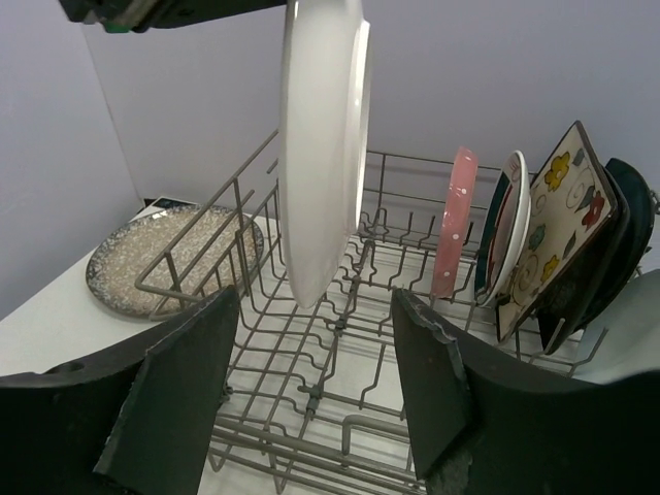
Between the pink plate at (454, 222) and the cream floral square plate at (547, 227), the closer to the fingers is the pink plate.
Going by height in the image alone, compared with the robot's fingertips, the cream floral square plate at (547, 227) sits higher.
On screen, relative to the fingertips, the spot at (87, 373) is lower.
